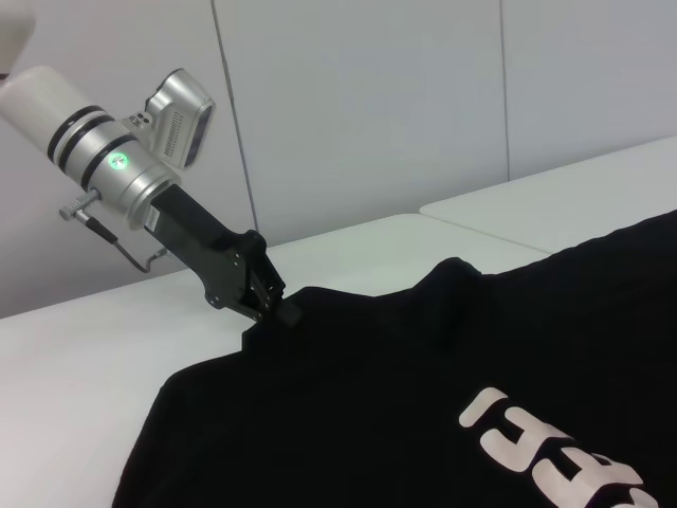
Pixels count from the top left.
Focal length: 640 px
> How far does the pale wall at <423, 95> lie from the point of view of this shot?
I'd say 91.0 cm.
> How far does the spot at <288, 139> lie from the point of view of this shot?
I'd say 84.9 cm.
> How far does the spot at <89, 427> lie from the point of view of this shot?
I'd say 45.7 cm.
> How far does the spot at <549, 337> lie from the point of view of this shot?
I'd say 47.1 cm.
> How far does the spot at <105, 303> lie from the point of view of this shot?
I'd say 70.5 cm.
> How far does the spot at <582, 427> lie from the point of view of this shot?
I'd say 36.5 cm.
